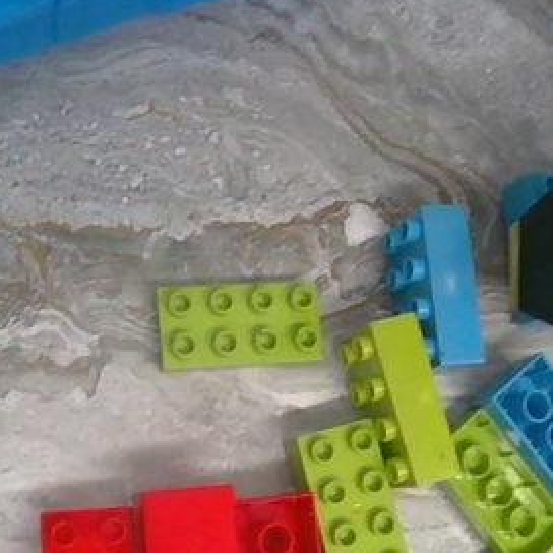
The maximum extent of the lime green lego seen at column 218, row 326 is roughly 0.064 meters.
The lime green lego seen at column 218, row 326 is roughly 0.032 meters across.
